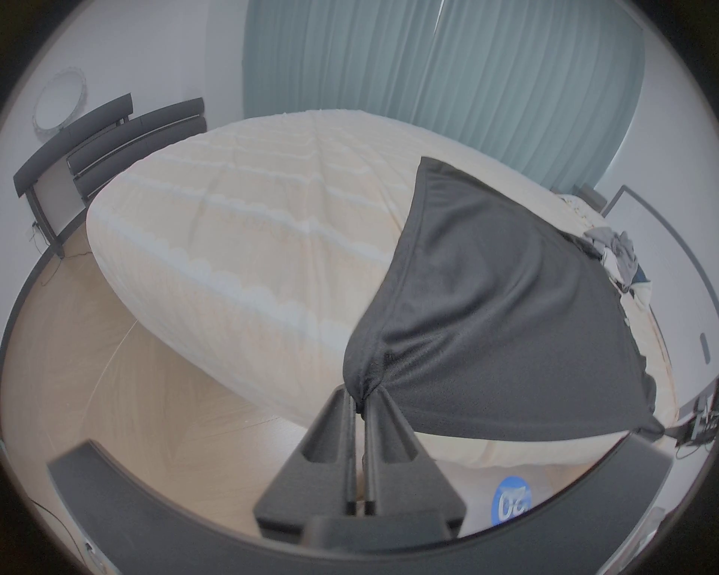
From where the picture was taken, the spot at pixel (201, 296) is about 11 centimeters away.
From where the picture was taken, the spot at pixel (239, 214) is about 16 centimeters away.
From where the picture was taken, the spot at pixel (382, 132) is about 51 centimeters away.
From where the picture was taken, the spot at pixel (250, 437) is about 36 centimeters away.
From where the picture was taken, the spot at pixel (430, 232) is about 18 centimeters away.
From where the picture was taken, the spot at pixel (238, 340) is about 11 centimeters away.
